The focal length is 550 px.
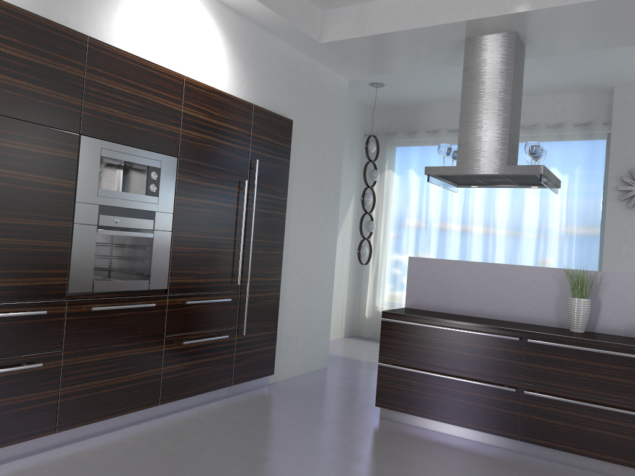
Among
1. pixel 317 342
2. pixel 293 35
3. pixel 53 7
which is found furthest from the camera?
pixel 317 342

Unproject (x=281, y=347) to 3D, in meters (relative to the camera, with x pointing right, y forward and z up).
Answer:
(-0.35, 5.34, -1.06)

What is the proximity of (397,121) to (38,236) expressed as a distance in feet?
19.9

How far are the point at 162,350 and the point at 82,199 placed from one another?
1.26m

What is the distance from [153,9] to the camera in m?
3.80

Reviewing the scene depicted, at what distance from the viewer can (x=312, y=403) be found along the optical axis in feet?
15.2

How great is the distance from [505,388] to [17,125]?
347cm

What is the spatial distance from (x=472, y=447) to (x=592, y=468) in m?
0.76

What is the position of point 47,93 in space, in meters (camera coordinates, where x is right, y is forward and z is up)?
(-1.53, 3.12, 0.82)

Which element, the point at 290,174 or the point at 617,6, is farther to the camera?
the point at 290,174

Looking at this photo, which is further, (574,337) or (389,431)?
(389,431)

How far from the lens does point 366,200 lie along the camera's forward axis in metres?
7.05

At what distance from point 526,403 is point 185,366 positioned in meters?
2.48

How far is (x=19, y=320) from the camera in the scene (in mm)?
3058

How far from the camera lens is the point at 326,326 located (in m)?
6.04

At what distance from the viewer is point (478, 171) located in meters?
4.58

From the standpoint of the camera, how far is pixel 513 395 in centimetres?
383

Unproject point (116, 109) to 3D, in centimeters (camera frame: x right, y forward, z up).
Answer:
(-129, 352, 82)

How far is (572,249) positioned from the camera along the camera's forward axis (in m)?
6.84

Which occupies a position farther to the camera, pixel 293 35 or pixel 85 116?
pixel 293 35

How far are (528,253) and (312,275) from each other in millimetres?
3088

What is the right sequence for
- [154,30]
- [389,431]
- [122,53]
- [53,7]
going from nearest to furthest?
[53,7] → [122,53] → [154,30] → [389,431]

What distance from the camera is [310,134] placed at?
556 cm
